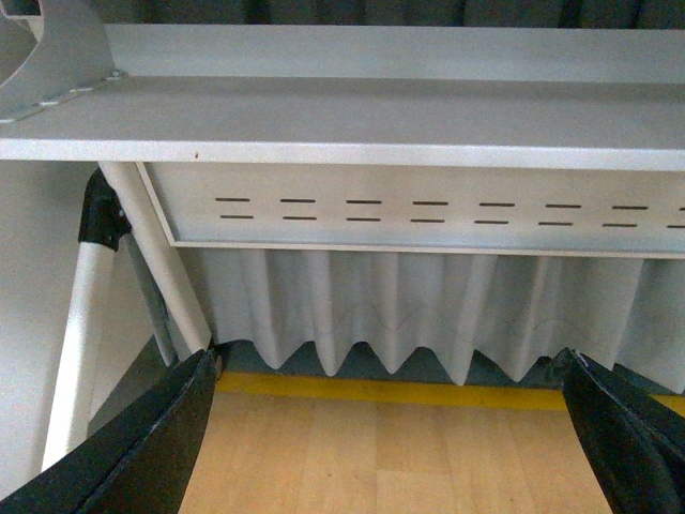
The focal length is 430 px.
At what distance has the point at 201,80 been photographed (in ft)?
1.778

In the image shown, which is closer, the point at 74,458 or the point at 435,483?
the point at 74,458

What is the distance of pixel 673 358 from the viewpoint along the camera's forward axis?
0.628 m

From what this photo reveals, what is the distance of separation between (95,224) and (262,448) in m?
0.438

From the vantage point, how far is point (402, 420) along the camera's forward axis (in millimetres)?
755

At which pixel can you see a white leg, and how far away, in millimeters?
[161, 257], 598 millimeters

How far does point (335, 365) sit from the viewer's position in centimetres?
78.2

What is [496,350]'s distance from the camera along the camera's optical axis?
80.1 cm

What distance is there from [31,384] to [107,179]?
0.265 m

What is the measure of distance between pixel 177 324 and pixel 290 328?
19.9cm

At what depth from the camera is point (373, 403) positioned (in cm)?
78.5

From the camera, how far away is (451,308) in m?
0.732

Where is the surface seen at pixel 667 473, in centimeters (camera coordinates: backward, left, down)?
(-7.0, -5.4, 3.5)

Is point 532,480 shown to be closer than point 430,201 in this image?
No

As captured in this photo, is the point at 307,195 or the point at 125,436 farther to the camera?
the point at 307,195

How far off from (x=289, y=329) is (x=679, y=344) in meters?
0.614

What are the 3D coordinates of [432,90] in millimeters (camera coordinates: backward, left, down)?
(-511, -109, -207)

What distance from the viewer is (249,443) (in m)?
0.721
